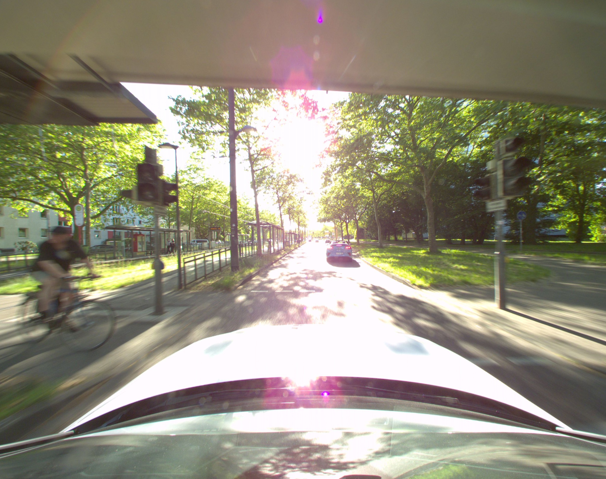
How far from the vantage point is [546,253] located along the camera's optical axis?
44.0 ft

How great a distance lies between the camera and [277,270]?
11017mm

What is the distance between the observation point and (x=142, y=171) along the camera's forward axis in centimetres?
447

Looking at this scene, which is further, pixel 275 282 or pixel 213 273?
pixel 213 273

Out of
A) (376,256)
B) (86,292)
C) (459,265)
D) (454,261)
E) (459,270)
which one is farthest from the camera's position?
(376,256)

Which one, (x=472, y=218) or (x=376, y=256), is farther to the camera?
(x=472, y=218)

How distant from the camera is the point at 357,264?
1364cm

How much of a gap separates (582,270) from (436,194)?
21.1 meters

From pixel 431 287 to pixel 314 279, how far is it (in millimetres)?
3851

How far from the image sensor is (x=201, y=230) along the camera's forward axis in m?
68.1

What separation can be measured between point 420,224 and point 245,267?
2693 cm

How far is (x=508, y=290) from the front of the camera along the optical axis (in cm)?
621

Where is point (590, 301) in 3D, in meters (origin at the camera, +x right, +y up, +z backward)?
(6.20, -1.37, -4.97)

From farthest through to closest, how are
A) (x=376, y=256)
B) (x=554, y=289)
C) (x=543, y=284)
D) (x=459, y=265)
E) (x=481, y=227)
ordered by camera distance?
(x=481, y=227) → (x=376, y=256) → (x=459, y=265) → (x=543, y=284) → (x=554, y=289)

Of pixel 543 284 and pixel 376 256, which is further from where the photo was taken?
pixel 376 256

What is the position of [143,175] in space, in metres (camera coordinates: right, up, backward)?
(-3.29, 1.24, -4.55)

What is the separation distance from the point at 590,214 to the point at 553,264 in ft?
80.7

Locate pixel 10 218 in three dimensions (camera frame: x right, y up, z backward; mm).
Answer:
(-37124, 2385, -28411)

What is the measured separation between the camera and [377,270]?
11.0 meters

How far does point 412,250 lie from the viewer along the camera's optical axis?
20.2 m

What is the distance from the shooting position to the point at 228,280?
23.2 feet

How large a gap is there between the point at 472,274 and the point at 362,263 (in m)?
6.80

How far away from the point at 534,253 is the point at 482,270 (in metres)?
8.92
